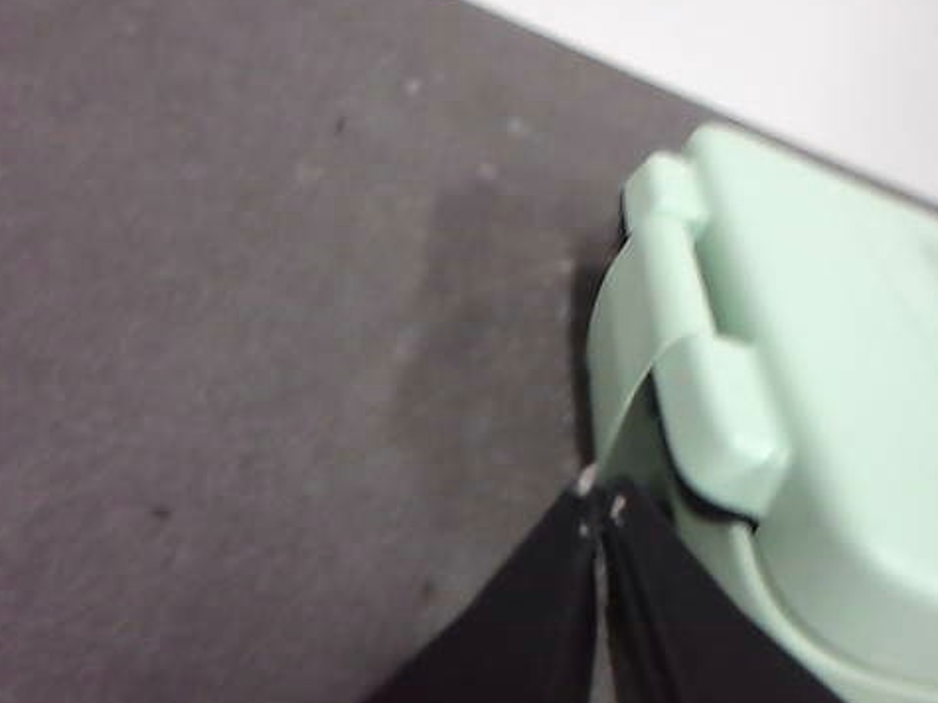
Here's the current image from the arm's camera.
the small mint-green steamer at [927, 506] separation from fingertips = 14 centimetres
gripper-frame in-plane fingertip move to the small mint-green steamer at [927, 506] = right: 8 centimetres; down: 6 centimetres
